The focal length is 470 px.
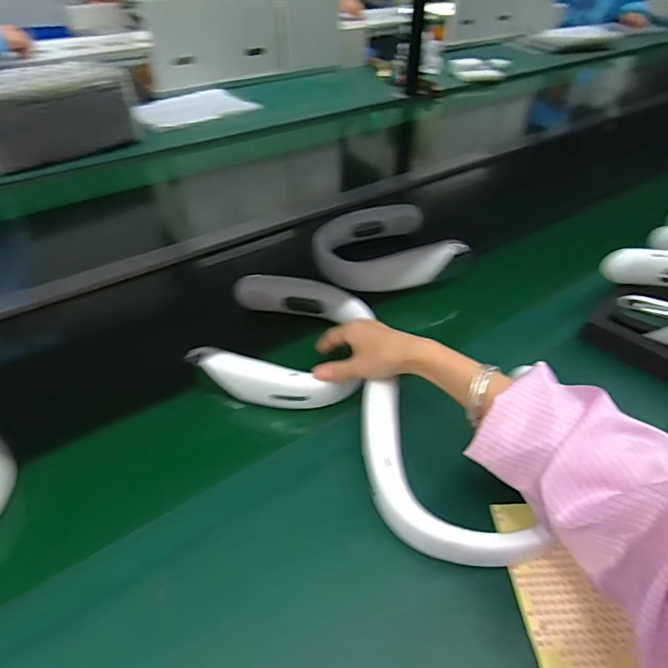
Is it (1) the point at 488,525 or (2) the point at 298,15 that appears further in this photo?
(2) the point at 298,15

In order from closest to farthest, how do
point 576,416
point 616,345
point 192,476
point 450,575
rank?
point 576,416 < point 450,575 < point 192,476 < point 616,345

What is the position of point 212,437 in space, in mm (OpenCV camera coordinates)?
(-143, 122, 552)

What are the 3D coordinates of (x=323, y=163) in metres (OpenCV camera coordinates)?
(-0.040, -0.672, 1.843)

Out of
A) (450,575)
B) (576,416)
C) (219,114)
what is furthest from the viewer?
(219,114)

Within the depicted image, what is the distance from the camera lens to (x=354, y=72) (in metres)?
1.58

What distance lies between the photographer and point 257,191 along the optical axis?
183.6 cm

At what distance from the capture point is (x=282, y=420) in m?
0.56

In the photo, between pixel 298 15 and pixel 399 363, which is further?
pixel 298 15

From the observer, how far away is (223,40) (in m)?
1.42

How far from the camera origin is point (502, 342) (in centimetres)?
73.6

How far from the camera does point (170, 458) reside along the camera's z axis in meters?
0.53

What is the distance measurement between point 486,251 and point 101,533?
52.33 inches

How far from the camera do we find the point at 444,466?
46.6 centimetres

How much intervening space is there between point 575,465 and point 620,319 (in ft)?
1.16

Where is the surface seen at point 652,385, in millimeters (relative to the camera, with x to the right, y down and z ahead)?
(404, 65, 593)

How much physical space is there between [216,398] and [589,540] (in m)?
0.41

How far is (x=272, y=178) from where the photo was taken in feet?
6.02

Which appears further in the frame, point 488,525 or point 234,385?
point 234,385

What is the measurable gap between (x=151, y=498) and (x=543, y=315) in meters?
0.56

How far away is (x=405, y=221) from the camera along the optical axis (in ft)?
2.70

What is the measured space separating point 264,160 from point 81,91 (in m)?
0.85

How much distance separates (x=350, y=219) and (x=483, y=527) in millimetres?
509
